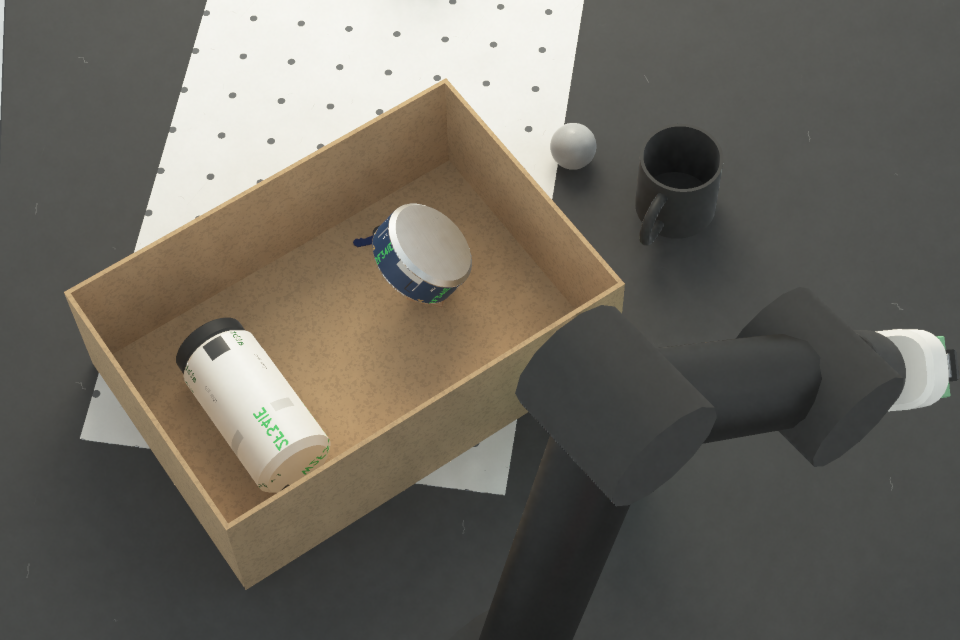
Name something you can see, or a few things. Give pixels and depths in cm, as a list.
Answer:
- jar (252, 404): 152.0 cm

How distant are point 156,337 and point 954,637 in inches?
28.45

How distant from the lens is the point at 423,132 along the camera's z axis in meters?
1.663

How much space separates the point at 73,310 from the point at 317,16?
444 mm

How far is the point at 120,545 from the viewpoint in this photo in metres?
1.538

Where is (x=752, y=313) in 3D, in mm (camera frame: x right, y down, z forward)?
(241, -6, 1641)

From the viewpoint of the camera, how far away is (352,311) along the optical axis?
1.644 metres

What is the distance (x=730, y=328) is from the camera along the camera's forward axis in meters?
1.633

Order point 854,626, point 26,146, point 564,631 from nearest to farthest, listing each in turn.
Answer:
point 564,631, point 854,626, point 26,146

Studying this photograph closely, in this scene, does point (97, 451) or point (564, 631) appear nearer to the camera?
point (564, 631)

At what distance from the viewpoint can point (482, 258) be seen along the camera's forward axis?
1.670 m

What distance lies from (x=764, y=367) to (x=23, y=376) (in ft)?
2.508

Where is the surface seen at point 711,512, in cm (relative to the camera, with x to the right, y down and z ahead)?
(19.3, 16.0, 154.4)

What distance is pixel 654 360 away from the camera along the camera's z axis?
3.416ft

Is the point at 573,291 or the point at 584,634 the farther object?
the point at 573,291

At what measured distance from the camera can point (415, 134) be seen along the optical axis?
1.657 metres

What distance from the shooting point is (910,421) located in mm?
1584

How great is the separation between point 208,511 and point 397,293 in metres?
0.301
